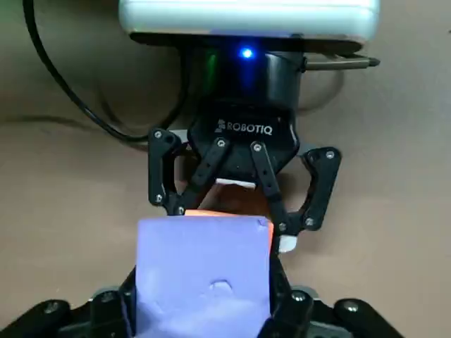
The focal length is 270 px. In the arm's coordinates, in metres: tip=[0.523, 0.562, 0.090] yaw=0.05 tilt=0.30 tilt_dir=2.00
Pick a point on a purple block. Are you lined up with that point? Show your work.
Purple block: pixel (202, 267)
Spot straight below the gripper: (211, 265)
Error right in the image ≈ 0.003 m
Error up in the image ≈ 0.006 m
Image right, in the arm's axes = (cos(yaw), sin(yaw)) = (cos(0.05), sin(0.05)) = (0.999, 0.050)
Image up, in the arm's axes = (-sin(yaw), cos(yaw)) = (-0.050, 0.999)
Move = error right × image right + error up × image up = 0.003 × (0.999, 0.050) + 0.006 × (-0.050, 0.999) = (0.003, 0.006) m
New position = tip + move = (0.523, 0.562) + (0.003, 0.006) = (0.526, 0.568) m
Distance to move = √(0.003² + 0.006²) = 0.007 m
Lined up (within 0.02 m)? 0.007 < 0.02, so yes
